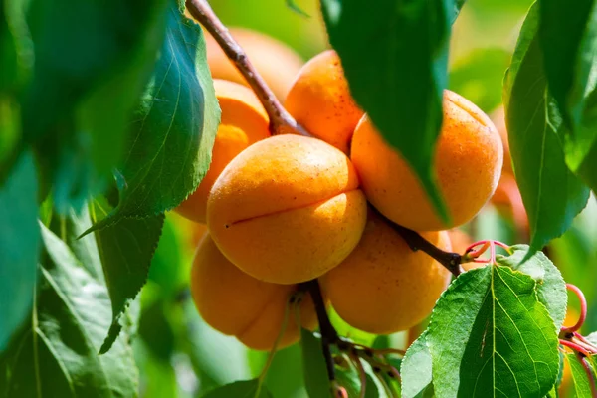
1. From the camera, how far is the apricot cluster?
15.9 inches
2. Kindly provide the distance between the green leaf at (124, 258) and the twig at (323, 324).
2.8 inches
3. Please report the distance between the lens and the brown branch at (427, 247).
16.8 inches
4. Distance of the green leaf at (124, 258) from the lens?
16.8 inches
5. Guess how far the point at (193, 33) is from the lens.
15.4 inches
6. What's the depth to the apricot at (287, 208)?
15.7 inches
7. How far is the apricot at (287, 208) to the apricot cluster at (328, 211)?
0.5 inches
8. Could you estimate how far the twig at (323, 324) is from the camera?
17.7 inches
